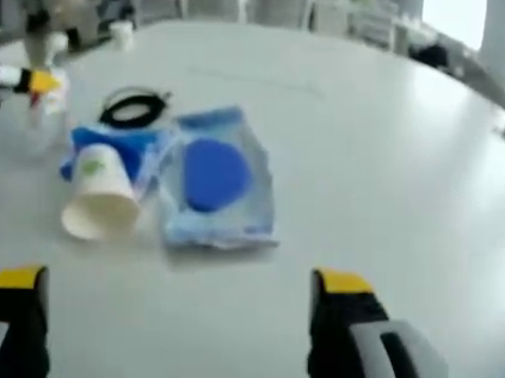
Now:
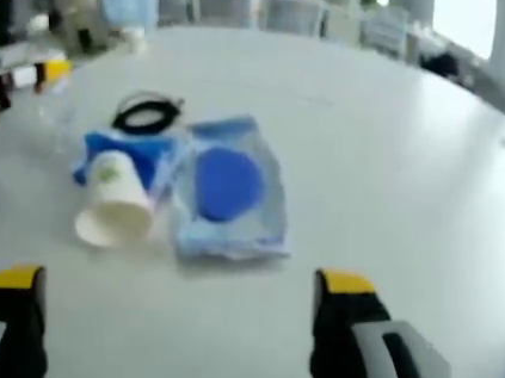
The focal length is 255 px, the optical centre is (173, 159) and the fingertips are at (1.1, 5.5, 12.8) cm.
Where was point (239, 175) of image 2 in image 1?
[226, 166]
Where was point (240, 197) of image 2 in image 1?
[228, 187]
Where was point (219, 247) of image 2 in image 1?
[208, 237]
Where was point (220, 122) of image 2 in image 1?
[207, 113]
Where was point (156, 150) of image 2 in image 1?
[143, 143]
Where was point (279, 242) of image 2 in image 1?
[268, 231]
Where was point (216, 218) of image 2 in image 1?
[204, 209]
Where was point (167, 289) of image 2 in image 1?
[157, 280]
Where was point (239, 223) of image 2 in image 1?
[227, 213]
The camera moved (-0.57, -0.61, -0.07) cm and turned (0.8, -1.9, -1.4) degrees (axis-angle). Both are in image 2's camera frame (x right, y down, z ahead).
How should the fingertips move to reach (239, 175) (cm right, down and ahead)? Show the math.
Same point in image 1: (226, 166)
Lens distortion: small
Corrected for the turn = (226, 166) rotated by (-0.8, 1.9, 1.4) degrees = (235, 171)
Shift in x = 235 - 239 = -4 px, too small to triangulate
Estimated depth ≈ 28.5 cm
Right of the camera ≈ 7.5 cm
Down from the camera ≈ 1.9 cm
From the fingertips = (right, down, depth) - fingertips = (7.5, 1.9, 28.5) - (1.1, 5.5, 12.8) = (6.4, -3.6, 15.7) cm
Between the fingers? no
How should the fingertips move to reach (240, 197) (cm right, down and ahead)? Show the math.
Same point in image 1: (228, 187)
Lens distortion: small
Corrected for the turn = (228, 187) rotated by (-0.8, 1.9, 1.4) degrees = (236, 192)
Shift in y = 192 - 197 = -5 px, too small to triangulate
Estimated depth ≈ 26.3 cm
Right of the camera ≈ 7.1 cm
Down from the camera ≈ 4.0 cm
From the fingertips = (right, down, depth) - fingertips = (7.1, 4.0, 26.3) - (1.1, 5.5, 12.8) = (6.0, -1.5, 13.5) cm
Between the fingers? no
